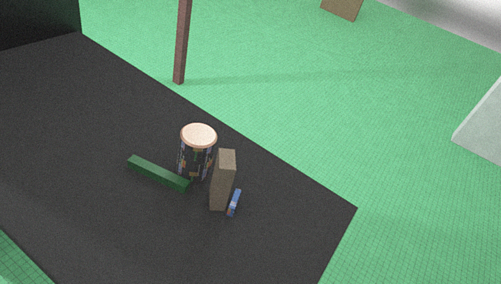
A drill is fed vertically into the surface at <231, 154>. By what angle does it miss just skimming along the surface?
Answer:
90°
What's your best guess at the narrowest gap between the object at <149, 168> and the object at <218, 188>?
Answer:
4.2 centimeters
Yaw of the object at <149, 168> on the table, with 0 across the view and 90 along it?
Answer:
22°
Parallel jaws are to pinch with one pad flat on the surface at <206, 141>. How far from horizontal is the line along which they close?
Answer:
89°
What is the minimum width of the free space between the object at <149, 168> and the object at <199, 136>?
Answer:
1.0 centimeters
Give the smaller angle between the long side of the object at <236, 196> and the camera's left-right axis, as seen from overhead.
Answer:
76°
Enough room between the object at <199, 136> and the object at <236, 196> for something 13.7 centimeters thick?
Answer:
No
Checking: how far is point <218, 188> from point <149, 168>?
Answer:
16.4 centimeters
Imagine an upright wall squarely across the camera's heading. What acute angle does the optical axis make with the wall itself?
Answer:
49°
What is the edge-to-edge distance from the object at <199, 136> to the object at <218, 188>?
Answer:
2.5 centimeters
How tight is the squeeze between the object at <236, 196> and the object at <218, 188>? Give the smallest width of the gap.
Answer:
0.6 centimeters
